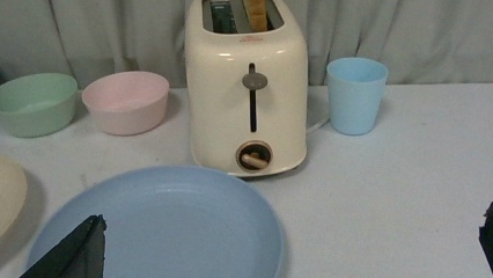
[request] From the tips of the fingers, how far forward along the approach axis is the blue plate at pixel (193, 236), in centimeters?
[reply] 25.3
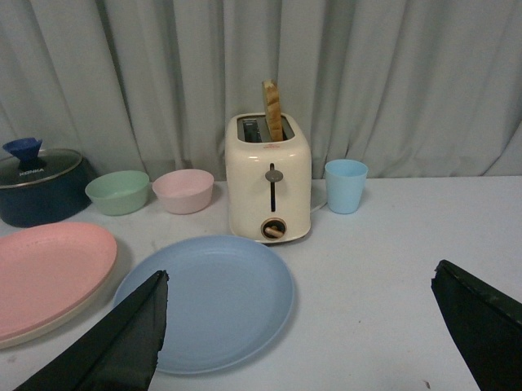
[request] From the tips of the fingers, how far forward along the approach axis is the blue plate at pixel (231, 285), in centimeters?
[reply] 25.4
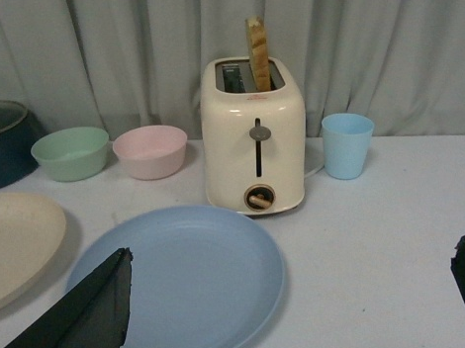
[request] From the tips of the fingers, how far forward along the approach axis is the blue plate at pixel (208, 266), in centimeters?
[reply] 25.3
